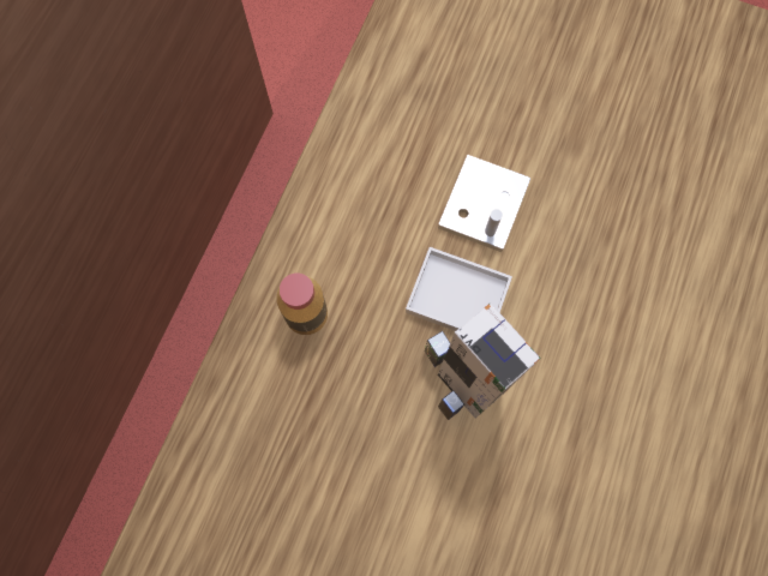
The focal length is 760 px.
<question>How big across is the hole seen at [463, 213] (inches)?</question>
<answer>0.5in.</answer>
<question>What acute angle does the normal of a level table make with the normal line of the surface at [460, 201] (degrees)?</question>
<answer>0°.</answer>
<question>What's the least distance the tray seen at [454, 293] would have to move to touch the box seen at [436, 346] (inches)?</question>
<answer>0.7in.</answer>
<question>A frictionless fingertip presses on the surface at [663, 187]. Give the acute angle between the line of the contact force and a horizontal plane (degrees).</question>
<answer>90°.</answer>
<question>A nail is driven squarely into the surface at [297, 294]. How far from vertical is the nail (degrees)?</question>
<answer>0°.</answer>
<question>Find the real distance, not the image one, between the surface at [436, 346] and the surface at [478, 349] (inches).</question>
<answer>5.5in.</answer>
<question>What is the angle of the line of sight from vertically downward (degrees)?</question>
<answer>16°.</answer>
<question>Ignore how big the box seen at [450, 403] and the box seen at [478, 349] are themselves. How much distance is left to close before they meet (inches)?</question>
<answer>0.3in.</answer>
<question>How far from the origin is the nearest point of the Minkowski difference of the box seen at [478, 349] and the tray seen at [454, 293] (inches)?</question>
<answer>0.7in.</answer>
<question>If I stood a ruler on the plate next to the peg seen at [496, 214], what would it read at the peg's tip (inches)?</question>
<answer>1.8in.</answer>
